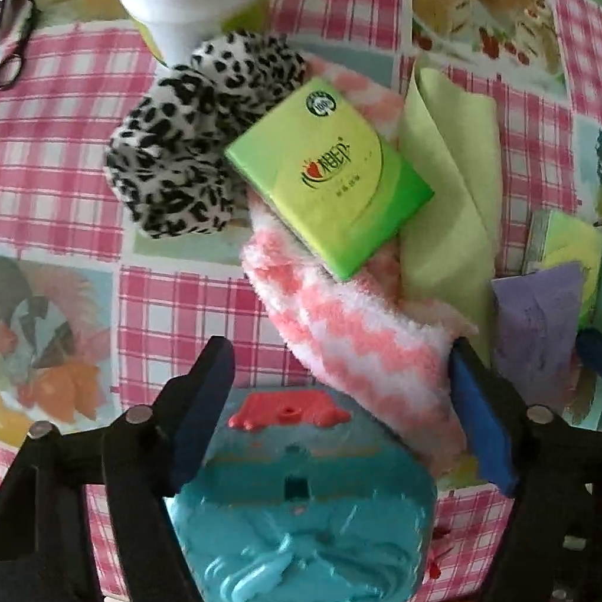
A helper must lay a rope straight from the camera to one object. Which requires the shortest rope, the leopard-print scrunchie or the blue moulded toy?
A: the blue moulded toy
B: the leopard-print scrunchie
-> A
From the camera's view, the space between the blue moulded toy and the leopard-print scrunchie lies on which side of the blue moulded toy, left or right?
A: right
B: left
-> B
Would a leftward swipe starting at the green tissue pack, as seen by the camera, head toward the leopard-print scrunchie?
A: no
B: yes
-> B
Advising a photographer using on-camera flash on two matching objects: which risks being underexposed, the blue moulded toy or the leopard-print scrunchie?
A: the leopard-print scrunchie
B: the blue moulded toy
-> A
